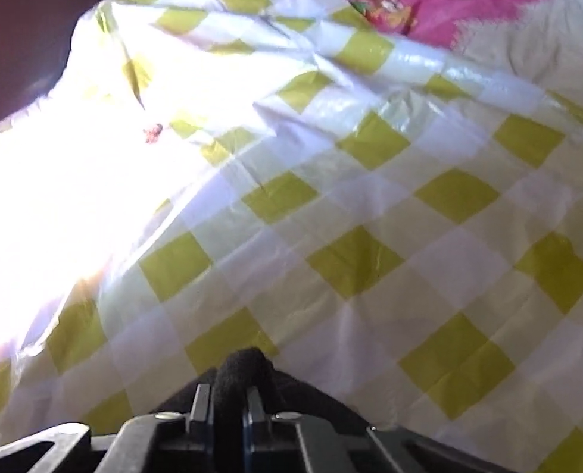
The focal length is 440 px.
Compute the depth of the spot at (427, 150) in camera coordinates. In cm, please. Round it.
41 centimeters.
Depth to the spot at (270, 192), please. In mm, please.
414 millimeters.
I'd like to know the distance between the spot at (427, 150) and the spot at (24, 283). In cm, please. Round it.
44 centimeters.
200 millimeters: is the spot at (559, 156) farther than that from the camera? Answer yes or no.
Yes.
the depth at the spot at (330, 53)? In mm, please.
504 millimeters.
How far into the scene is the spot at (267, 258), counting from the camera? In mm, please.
355 millimeters.
